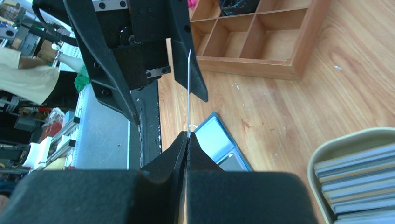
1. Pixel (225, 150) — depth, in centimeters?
32.4 centimeters
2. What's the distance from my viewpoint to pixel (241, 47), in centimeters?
32.3 centimeters
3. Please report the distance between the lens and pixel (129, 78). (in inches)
8.9 inches
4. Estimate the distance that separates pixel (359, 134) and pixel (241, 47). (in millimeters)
199 millimeters
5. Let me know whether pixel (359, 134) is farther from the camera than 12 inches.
no
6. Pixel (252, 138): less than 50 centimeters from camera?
yes
